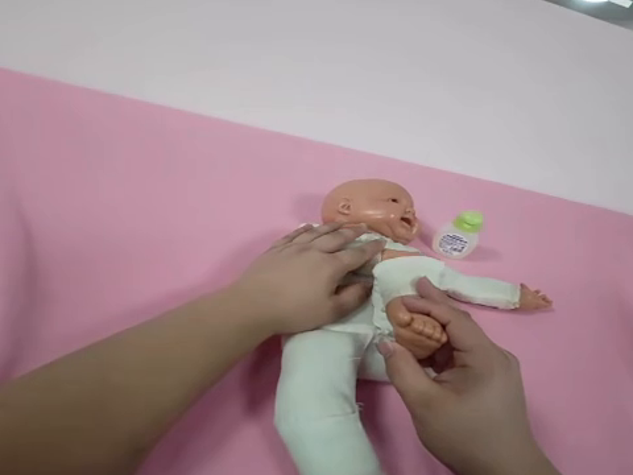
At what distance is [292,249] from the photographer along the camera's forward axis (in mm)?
395

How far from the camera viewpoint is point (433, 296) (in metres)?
0.339

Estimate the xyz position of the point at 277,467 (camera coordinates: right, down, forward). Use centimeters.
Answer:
(-2.2, 20.6, 33.3)

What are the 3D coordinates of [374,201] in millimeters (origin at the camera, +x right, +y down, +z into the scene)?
(73, -61, 505)

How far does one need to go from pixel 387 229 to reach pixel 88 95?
69.5 centimetres

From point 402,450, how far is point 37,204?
19.24 inches

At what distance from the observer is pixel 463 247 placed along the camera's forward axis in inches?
23.28

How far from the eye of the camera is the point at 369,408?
1.243ft

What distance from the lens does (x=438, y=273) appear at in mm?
373

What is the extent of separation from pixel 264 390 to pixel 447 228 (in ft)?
1.159

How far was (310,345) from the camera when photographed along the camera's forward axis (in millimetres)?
356

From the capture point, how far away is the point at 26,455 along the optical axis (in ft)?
0.903

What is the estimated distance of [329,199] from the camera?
53.9cm

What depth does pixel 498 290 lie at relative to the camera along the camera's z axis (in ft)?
1.671

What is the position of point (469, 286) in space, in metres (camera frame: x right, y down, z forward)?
(0.186, 0.076, 0.503)
